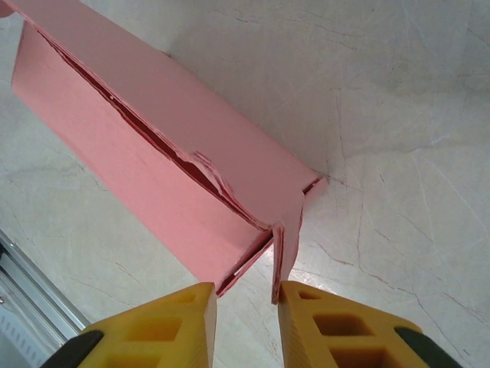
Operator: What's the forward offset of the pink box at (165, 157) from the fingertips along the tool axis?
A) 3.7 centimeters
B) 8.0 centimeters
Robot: A
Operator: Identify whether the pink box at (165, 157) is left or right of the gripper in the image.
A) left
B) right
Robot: A
